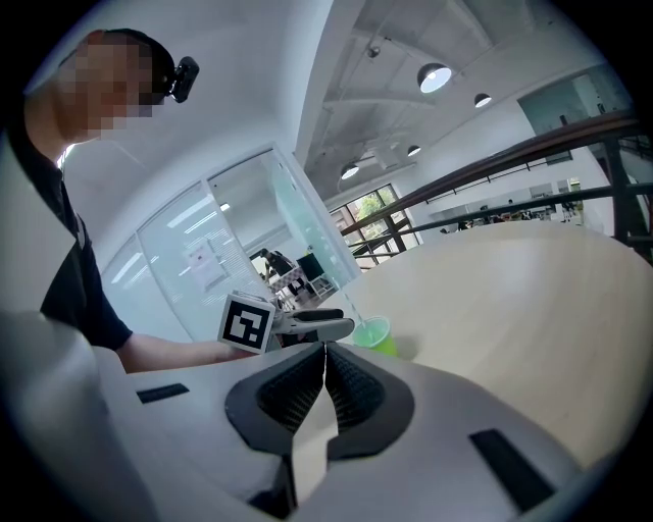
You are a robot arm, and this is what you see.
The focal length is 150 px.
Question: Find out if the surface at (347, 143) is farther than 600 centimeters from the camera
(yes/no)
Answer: no

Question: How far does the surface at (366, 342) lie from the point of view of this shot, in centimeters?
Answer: That's 24.0 centimeters.

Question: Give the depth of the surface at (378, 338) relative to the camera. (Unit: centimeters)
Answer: About 24.4 centimeters from the camera.

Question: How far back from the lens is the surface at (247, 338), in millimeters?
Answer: Close to 164 millimeters.

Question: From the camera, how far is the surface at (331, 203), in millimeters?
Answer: Depth: 4711 millimeters.

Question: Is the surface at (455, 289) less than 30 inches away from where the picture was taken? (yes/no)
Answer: yes

